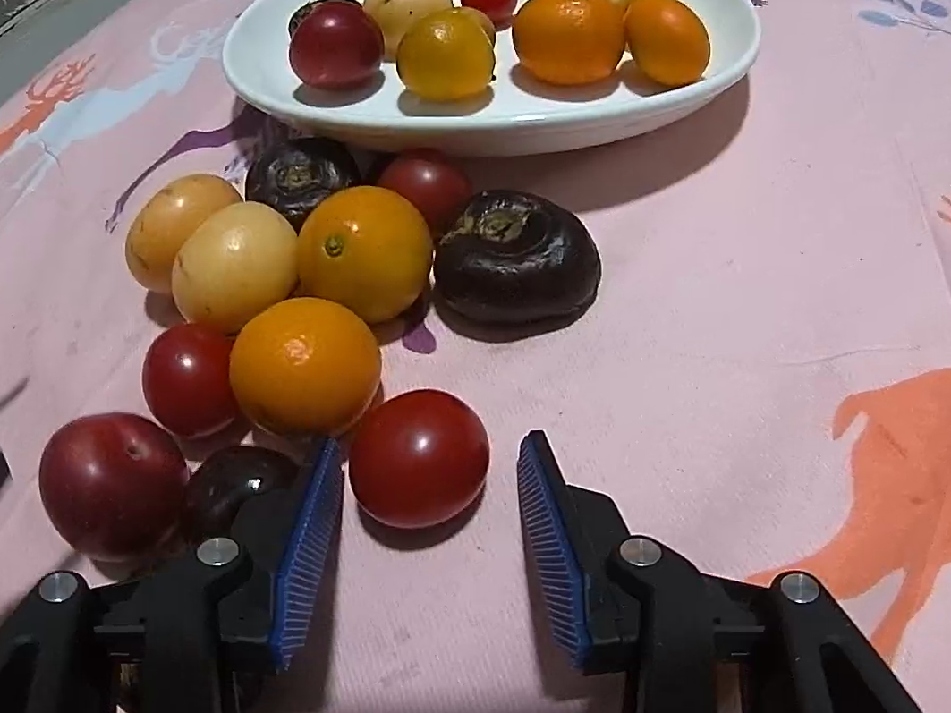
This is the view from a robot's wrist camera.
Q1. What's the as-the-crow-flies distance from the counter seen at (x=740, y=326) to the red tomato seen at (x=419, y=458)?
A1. 9.7cm

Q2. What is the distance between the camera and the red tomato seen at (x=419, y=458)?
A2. 10.9cm

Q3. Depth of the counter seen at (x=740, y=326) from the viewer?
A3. 13.7cm

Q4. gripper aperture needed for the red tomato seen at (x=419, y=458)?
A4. 3.0cm

